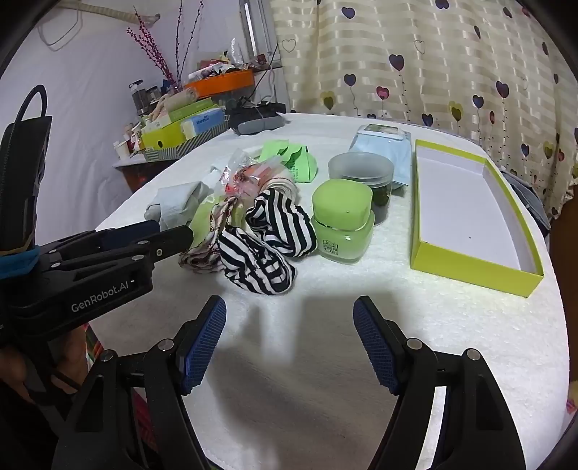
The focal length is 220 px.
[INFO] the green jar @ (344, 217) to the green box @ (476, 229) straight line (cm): 18.4
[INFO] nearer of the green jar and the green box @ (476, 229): green jar
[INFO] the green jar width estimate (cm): 5.3
